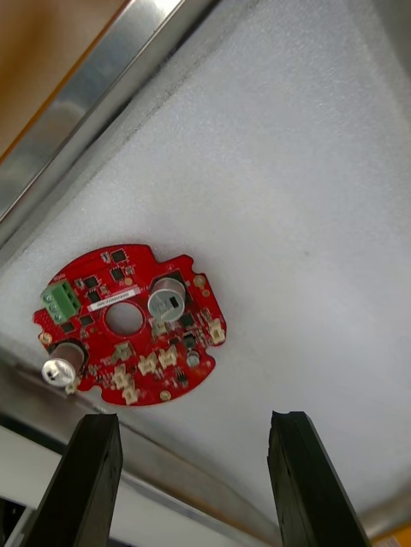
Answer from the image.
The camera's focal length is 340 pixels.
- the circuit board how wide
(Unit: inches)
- 2.9 in
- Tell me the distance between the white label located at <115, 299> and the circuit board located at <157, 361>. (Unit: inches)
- 1.6 in
